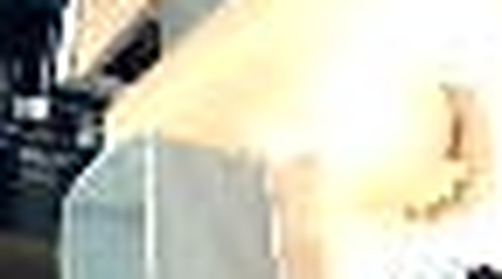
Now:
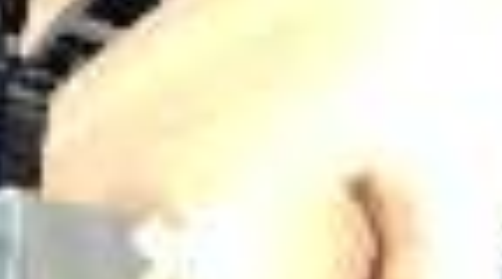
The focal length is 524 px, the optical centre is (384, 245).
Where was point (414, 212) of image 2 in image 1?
[476, 100]
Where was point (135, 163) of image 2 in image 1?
[224, 121]
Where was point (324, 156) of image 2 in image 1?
[399, 74]
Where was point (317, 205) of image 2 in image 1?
[416, 78]
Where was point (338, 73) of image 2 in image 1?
[401, 16]
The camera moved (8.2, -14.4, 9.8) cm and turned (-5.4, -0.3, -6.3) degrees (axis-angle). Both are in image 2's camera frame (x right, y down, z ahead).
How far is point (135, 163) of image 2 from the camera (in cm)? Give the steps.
Match in image 1: (224, 121)
Lens distortion: too large to triangulate
Estimated depth ≈ 56.0 cm
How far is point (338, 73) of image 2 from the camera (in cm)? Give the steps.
Match in image 1: (401, 16)
Lens distortion: too large to triangulate
Estimated depth ≈ 38.1 cm
